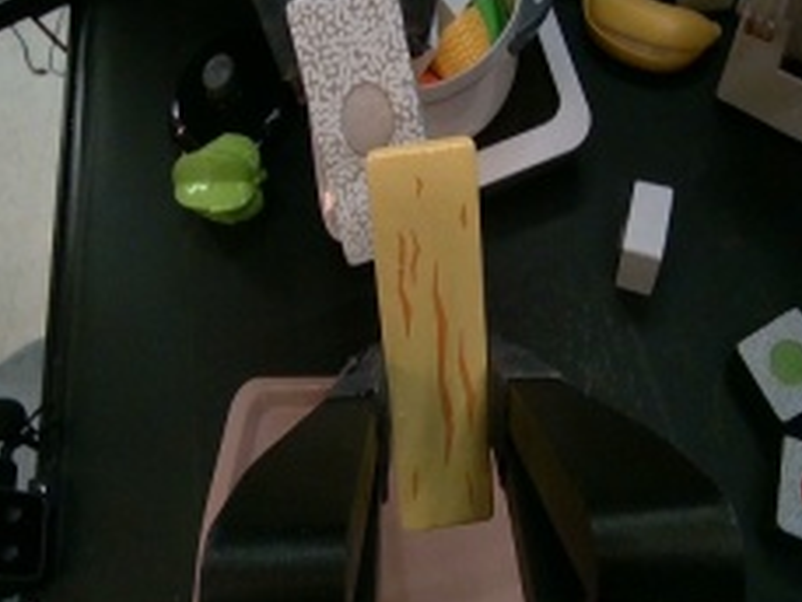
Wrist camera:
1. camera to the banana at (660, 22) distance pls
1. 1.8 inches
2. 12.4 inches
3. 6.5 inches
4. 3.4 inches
2. 12.4 inches
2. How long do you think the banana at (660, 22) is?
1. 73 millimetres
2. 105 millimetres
1. 73 millimetres
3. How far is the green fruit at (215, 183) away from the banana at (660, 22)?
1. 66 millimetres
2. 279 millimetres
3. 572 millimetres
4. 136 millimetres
2. 279 millimetres
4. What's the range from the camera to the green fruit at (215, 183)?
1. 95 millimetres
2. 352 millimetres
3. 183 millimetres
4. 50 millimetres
2. 352 millimetres
